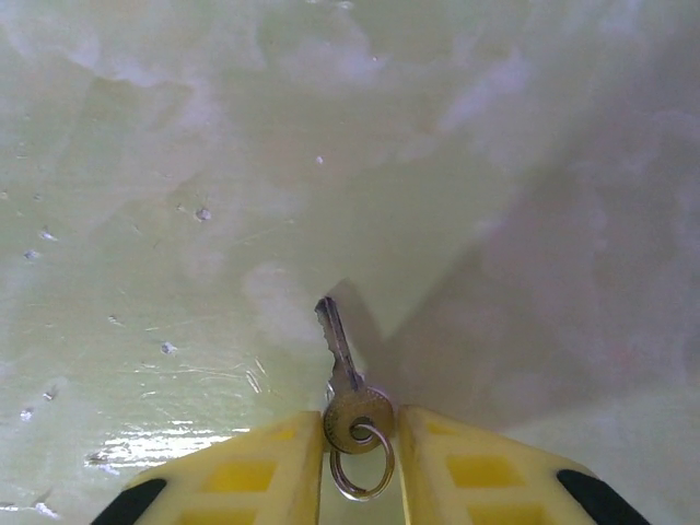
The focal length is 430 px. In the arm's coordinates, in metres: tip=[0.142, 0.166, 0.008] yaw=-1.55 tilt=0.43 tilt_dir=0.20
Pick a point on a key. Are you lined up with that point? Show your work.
Key: at (345, 372)
Spot straight below the gripper: (361, 430)
Offset right in the image ~ -0.004 m
Offset up in the image ~ 0.012 m
Image right, in the arm's axes = (cos(yaw), sin(yaw)) = (cos(-1.55), sin(-1.55)) = (0.021, -1.000)
Image up, in the arm's axes = (-sin(yaw), cos(yaw)) = (1.000, 0.021)
Move = offset right * image right + offset up * image up = -0.004 * (0.021, -1.000) + 0.012 * (1.000, 0.021) = (0.012, 0.004) m
Goal = tip + move = (0.142, 0.166) + (0.012, 0.004) = (0.154, 0.170) m
Distance to move = sqrt(0.012**2 + 0.004**2) = 0.013 m
Lined up (within 0.02 m)? 0.013 < 0.02, so yes
